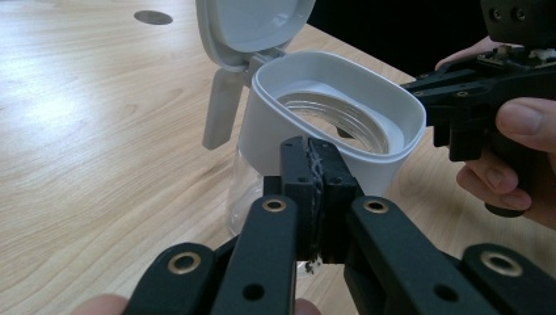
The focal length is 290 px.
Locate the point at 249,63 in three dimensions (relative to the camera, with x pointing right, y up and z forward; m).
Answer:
(-0.016, 0.053, 0.159)

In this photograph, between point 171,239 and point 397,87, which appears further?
point 171,239

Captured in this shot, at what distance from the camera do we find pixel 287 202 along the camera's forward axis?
75 millimetres

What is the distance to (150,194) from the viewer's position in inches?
7.43

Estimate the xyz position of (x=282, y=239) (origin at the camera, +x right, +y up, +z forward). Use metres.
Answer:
(0.001, -0.018, 0.062)

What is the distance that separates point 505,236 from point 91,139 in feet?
1.127

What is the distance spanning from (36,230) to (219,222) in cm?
10.0

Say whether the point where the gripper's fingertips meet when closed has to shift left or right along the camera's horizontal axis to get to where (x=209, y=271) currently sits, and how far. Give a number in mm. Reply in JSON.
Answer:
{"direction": "left", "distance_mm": 24}

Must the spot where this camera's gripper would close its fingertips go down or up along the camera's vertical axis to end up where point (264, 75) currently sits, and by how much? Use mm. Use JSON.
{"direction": "up", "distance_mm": 41}

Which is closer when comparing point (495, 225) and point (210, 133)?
point (210, 133)

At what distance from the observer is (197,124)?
0.251 m

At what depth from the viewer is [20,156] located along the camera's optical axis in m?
0.186

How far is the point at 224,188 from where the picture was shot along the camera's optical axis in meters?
0.208

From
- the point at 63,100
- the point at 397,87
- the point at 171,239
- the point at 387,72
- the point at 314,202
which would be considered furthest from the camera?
the point at 387,72

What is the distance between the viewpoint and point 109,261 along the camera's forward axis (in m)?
0.153

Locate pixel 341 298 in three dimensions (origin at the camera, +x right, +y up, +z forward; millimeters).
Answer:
(38, -83, 168)

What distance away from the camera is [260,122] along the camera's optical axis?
0.384 ft

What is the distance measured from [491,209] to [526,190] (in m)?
0.029

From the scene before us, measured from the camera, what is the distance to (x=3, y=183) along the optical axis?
0.170 meters

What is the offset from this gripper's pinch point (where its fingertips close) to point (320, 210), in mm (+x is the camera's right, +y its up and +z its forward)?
(2, -13, -29)

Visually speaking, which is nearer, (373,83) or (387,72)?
(373,83)

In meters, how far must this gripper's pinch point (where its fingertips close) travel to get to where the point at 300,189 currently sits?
0.033

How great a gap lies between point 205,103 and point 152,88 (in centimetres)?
5.2

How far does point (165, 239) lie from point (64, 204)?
0.213ft

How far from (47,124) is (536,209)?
0.353 metres

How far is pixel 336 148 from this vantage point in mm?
98

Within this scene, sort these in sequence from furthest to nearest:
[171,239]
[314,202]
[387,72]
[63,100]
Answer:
[387,72]
[63,100]
[171,239]
[314,202]
